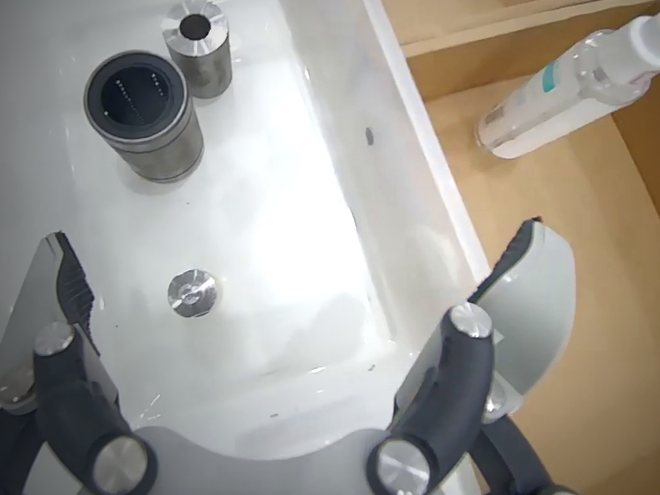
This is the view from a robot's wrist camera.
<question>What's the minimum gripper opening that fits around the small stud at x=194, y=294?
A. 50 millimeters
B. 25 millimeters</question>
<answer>B</answer>
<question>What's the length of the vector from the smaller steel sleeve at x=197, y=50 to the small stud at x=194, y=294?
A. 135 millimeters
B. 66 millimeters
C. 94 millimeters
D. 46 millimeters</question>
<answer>A</answer>
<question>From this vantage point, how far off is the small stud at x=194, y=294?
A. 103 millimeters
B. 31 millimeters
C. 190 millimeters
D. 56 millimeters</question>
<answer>C</answer>
